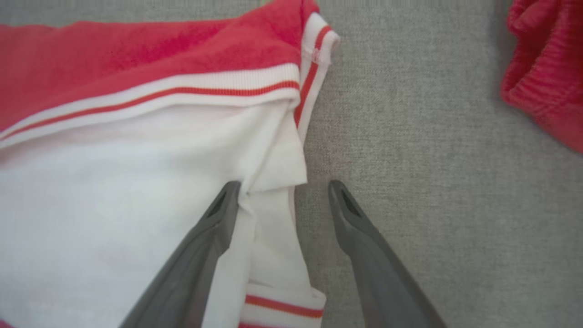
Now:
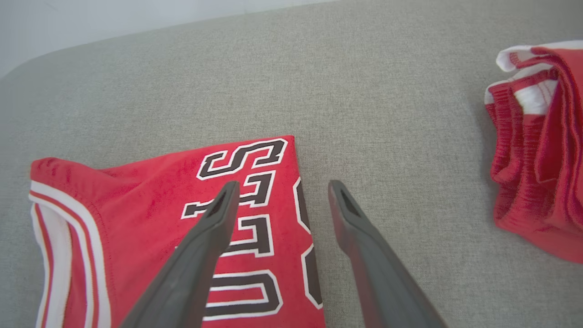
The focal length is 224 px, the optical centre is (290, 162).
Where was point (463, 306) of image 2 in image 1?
[445, 217]
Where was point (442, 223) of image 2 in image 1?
[427, 98]
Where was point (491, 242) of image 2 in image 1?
[495, 127]
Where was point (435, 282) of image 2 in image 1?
[407, 183]
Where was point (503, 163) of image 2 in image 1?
[530, 4]
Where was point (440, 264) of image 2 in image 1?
[417, 157]
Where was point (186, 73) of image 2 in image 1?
out of view
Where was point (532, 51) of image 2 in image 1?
out of view
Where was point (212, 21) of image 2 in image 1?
out of view
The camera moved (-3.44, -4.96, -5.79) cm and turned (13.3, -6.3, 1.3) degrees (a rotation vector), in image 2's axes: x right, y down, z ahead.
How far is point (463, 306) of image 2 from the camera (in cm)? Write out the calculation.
Same point in image 1: (445, 217)
Lens distortion: too large to triangulate
Depth by eye: about 13.5 cm
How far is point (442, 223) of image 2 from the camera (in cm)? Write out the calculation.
Same point in image 1: (427, 98)
Lens distortion: small
With the camera's turn undone = (427, 98) rotated by (-13.3, 6.3, -1.3) degrees = (456, 146)
Disparity in y = 146 - 223 = -77 px
Pixels from centre = 146 - 162 = -16 px
Depth = (focal length * move down - pixels from centre * move ahead) / disparity = (224 * (-4.96) - (-16) * (-5.79)) / (-77) = (-1111.04 - 92.64) / (-77) = -1203.68 / (-77) = 15.6 cm
